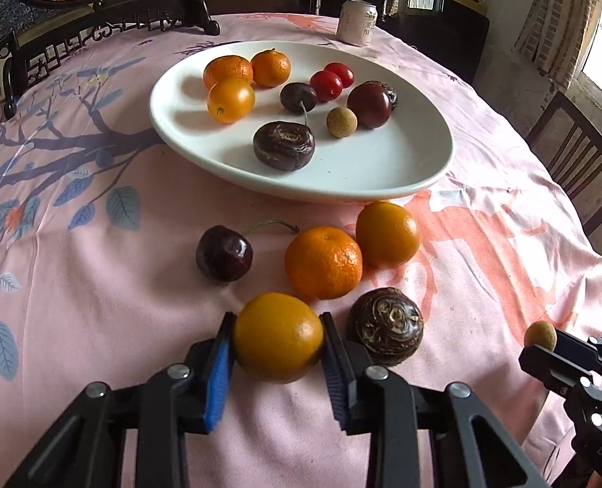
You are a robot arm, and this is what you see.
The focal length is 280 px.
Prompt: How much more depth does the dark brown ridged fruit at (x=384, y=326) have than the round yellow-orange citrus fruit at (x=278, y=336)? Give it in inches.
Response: 0.9 inches

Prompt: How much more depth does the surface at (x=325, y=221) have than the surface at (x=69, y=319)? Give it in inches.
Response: 2.5 inches

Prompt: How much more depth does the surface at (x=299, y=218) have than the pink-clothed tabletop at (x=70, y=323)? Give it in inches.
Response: 2.4 inches

